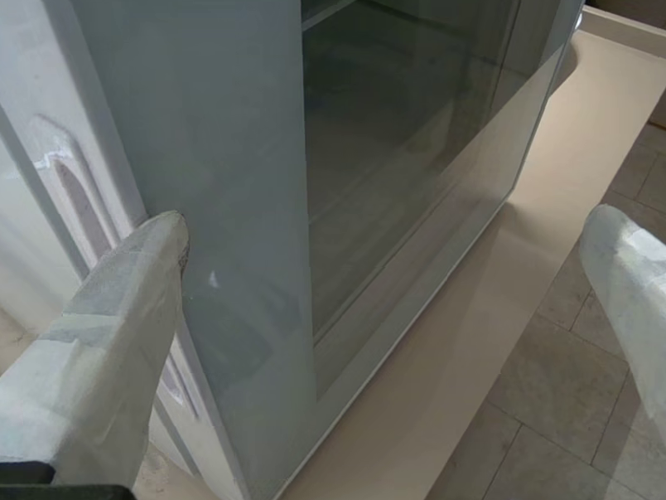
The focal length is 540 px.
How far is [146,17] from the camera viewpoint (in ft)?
0.332

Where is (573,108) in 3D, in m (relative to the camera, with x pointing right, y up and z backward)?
(0.302, 0.177, -0.667)

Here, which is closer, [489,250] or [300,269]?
[300,269]

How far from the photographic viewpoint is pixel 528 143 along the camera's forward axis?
19.03 inches

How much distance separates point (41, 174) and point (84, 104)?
4.9 cm

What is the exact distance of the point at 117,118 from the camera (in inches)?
4.19

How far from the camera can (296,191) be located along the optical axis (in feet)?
0.594

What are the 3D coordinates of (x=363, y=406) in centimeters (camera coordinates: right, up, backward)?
(2.3, -11.8, -40.3)

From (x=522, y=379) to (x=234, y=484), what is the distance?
127.8cm

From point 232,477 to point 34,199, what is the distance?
0.540 feet

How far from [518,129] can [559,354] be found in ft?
3.910

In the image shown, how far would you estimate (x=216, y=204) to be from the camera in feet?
0.482

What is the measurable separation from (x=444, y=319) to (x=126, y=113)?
383mm

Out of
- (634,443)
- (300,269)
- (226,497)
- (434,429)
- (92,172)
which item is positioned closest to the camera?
(92,172)

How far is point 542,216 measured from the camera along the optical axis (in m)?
0.541

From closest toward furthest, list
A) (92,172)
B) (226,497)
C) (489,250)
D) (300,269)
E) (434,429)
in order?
(92,172) → (300,269) → (226,497) → (434,429) → (489,250)

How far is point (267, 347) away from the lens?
22.0 cm

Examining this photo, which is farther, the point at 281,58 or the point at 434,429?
the point at 434,429

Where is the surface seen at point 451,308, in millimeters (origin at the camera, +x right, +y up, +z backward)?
(103, -50, -463)

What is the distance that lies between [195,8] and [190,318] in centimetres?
8.9

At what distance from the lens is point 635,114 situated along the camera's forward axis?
65.9 centimetres

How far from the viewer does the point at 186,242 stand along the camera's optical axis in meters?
0.137

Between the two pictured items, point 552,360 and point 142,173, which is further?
point 552,360
